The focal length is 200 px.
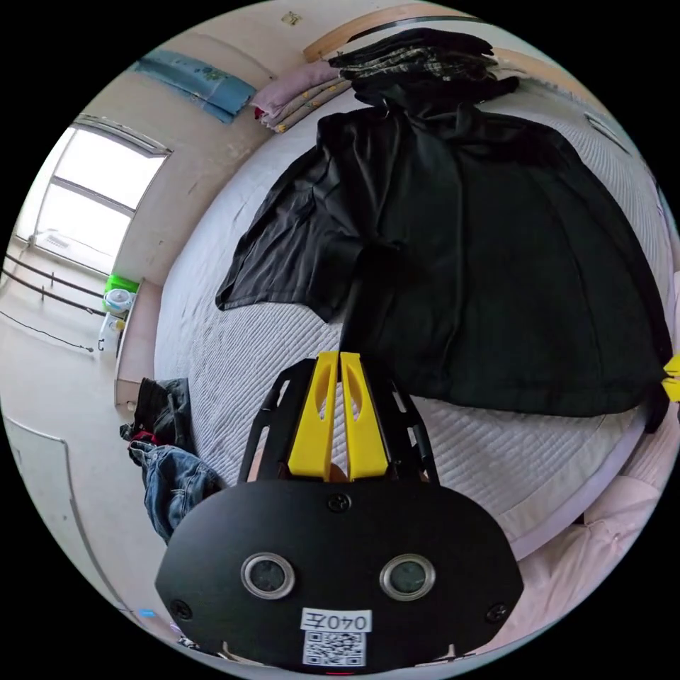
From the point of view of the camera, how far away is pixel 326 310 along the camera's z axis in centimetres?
28.1

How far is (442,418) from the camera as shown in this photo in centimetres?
17.9

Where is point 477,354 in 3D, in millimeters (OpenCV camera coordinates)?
(132, 8, 172)

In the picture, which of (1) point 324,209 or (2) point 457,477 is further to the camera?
(1) point 324,209

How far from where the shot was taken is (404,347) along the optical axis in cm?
21.7

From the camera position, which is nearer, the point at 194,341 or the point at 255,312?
the point at 255,312

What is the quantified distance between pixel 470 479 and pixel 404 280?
0.230 metres

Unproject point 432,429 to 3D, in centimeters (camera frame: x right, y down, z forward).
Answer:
(8.9, 8.5, 18.1)

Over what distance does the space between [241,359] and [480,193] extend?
50.7cm

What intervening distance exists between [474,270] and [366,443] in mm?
214

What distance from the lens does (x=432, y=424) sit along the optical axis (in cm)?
18.2

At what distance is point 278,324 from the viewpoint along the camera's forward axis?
0.341 m

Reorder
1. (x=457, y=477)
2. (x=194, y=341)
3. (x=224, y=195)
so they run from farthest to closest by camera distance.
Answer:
(x=224, y=195)
(x=194, y=341)
(x=457, y=477)

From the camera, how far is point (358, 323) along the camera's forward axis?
0.245m

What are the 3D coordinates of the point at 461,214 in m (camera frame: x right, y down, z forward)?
(0.150, -0.169, 0.195)

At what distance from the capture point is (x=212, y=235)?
2.902 ft

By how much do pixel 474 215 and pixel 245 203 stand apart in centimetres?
95.0

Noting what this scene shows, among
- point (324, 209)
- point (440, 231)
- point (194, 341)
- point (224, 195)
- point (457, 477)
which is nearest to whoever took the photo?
point (457, 477)

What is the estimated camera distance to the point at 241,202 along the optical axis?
754mm

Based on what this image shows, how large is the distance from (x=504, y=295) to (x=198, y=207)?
7.869ft

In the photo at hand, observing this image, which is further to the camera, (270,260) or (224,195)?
(224,195)

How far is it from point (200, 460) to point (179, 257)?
6.804 ft

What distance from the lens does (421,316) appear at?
0.207 meters
